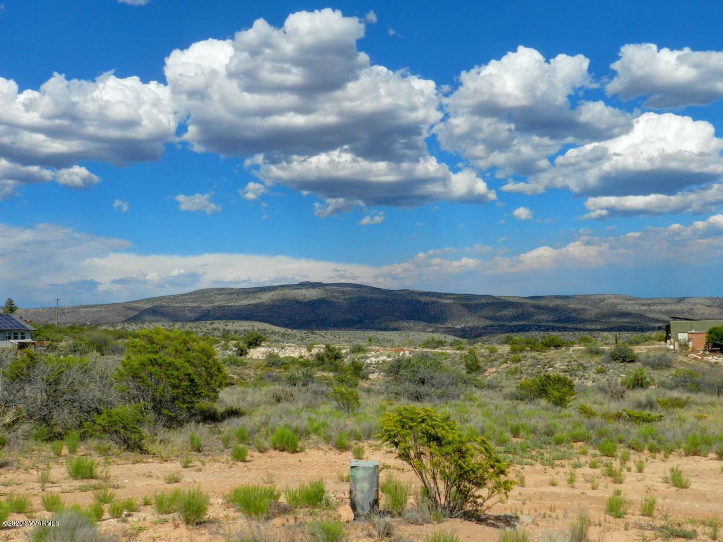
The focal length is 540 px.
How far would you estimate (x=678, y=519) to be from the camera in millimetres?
8750

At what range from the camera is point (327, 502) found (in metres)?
8.86

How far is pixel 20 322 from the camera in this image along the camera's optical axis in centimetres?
4822

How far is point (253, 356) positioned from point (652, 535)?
43020 millimetres

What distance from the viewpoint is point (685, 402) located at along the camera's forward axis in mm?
20953

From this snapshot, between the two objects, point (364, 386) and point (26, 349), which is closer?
point (26, 349)

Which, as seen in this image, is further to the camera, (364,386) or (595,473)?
(364,386)

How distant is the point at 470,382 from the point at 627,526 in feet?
67.3

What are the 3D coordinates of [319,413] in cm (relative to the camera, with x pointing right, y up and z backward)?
(-142, -478, -1822)

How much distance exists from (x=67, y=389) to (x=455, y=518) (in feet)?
36.6

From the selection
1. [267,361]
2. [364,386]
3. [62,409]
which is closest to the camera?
[62,409]

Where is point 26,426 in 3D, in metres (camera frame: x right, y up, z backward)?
(-8.30, -3.85, -13.45)

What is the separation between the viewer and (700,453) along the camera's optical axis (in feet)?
45.6

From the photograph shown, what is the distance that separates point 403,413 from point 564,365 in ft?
105

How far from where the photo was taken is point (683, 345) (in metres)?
45.6

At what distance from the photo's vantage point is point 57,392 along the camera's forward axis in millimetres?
14406

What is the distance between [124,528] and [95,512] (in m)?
0.56

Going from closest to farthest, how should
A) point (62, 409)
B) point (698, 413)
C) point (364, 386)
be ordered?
point (62, 409)
point (698, 413)
point (364, 386)

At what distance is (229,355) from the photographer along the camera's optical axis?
44.1 meters

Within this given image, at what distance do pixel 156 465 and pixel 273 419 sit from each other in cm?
455

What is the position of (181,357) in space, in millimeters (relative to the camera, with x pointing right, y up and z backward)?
(-5267, -2548, -15945)

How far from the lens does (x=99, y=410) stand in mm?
14484

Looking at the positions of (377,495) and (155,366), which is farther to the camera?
(155,366)
